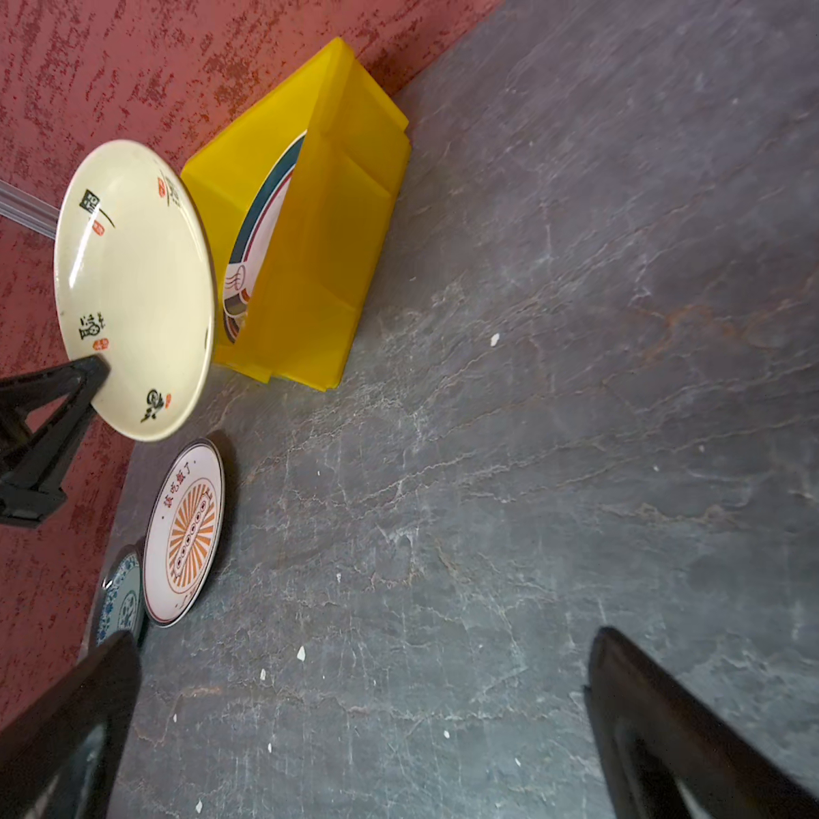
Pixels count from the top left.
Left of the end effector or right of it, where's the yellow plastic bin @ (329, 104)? That's left.
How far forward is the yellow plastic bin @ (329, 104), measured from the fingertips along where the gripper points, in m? Close to 0.332 m.
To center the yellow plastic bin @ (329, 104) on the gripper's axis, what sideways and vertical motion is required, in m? The gripper should go 0.014 m to the left and 0.116 m up.
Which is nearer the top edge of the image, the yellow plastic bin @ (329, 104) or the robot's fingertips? The yellow plastic bin @ (329, 104) is nearer the top of the image than the robot's fingertips.
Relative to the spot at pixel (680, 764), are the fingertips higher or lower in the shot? In the shot, the fingertips appear higher than the spot at pixel (680, 764).
